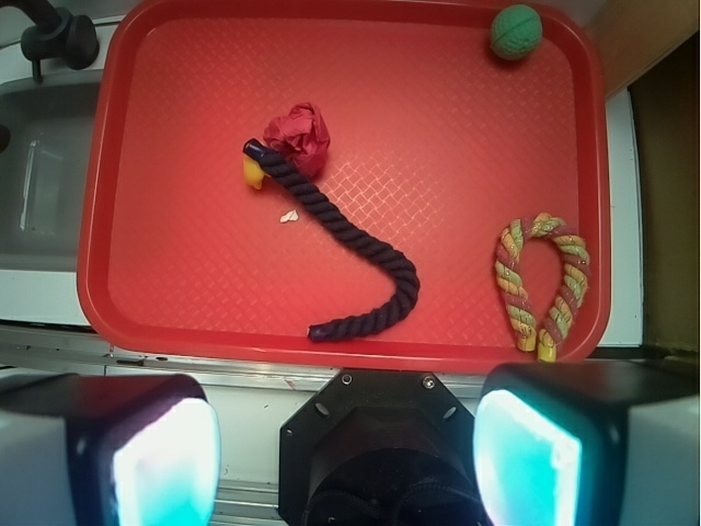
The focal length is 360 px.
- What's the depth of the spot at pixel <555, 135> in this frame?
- 28.9 centimetres
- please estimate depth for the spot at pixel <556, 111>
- 29.1 centimetres
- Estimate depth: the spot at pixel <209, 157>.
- 28.8 centimetres
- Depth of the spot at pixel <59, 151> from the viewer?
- 30.5 centimetres
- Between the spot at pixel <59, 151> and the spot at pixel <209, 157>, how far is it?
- 14.8 centimetres
